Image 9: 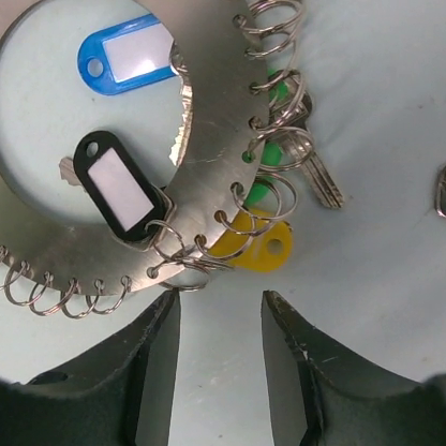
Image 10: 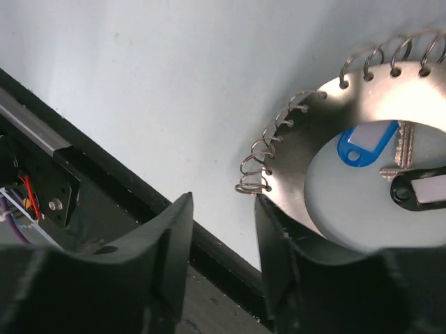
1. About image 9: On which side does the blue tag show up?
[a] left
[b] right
[a]
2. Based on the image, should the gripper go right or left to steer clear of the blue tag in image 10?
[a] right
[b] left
[b]
